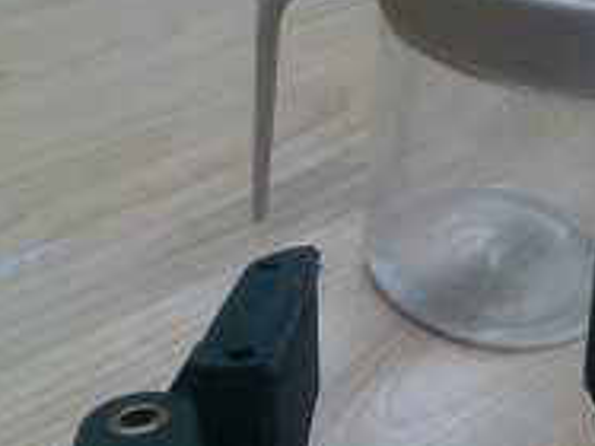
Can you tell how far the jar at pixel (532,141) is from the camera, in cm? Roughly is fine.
roughly 14 centimeters
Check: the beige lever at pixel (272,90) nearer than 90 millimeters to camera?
no
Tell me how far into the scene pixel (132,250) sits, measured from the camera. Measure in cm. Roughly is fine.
roughly 21 centimeters
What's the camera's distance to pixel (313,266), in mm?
roughly 98 millimeters
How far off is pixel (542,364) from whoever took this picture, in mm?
roughly 173 millimeters
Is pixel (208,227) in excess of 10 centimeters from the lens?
yes
